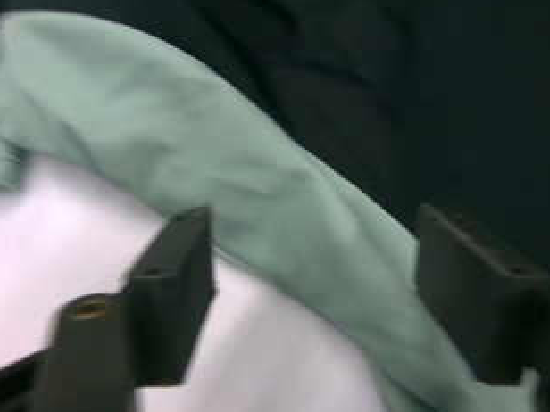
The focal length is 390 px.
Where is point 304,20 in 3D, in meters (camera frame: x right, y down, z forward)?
(0.014, -0.086, 0.180)

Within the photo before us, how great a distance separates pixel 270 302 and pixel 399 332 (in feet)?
0.158

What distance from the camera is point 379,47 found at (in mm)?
179

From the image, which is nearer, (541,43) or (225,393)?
(225,393)

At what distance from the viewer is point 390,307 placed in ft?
0.388

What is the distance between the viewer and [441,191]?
0.157 meters

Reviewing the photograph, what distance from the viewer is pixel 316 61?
17.5 centimetres

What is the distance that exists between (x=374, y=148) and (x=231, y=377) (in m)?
0.106

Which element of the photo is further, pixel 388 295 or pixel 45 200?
pixel 45 200

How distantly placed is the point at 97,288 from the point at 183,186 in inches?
2.11

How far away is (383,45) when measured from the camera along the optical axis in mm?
179

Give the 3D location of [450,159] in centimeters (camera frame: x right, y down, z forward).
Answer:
(7.4, -2.0, 16.2)

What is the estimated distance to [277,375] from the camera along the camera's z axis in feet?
0.444

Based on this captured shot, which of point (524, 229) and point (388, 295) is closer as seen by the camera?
point (388, 295)

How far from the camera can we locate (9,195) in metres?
0.168

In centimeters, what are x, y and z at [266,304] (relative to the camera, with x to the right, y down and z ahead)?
(-0.3, 3.7, 14.4)

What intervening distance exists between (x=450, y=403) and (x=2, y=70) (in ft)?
0.682

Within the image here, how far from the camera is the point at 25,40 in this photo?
15.5 cm

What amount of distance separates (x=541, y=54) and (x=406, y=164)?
87 mm

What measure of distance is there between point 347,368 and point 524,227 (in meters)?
0.087

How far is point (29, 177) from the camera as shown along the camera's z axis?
0.171 metres
